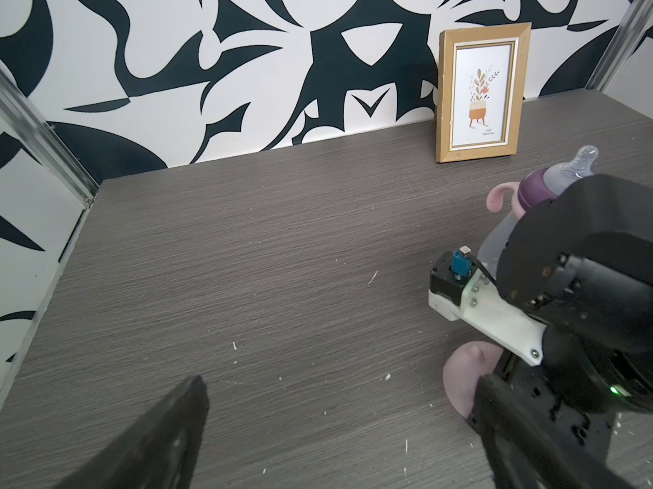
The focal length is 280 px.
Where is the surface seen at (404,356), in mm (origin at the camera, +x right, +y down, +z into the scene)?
(86, 115, 308)

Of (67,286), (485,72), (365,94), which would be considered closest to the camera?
(67,286)

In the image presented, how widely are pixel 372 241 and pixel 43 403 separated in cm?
41.5

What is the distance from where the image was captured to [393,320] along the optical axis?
0.334m

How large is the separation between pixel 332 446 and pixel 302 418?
0.037 meters

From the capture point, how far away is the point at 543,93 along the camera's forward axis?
26.16 inches

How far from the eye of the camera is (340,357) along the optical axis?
12.32 inches

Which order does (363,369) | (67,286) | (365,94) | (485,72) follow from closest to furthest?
(363,369), (67,286), (485,72), (365,94)

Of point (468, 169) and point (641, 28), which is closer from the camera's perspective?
point (468, 169)

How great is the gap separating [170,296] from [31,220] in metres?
0.294

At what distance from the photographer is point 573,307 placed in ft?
0.400

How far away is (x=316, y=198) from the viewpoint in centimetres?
47.7

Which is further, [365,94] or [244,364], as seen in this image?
[365,94]

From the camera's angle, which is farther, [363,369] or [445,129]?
[445,129]

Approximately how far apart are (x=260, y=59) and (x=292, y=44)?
0.060 metres

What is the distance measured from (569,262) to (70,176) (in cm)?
71.6

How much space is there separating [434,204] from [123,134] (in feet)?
1.864

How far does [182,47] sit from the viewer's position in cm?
45.5

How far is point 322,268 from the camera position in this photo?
38.7cm

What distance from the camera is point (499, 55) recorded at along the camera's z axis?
0.441 meters

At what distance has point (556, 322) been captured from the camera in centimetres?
13.1

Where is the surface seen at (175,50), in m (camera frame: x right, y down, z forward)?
(-0.247, -0.299, 0.456)

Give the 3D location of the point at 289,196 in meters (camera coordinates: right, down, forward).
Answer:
(-0.063, -0.080, 0.487)
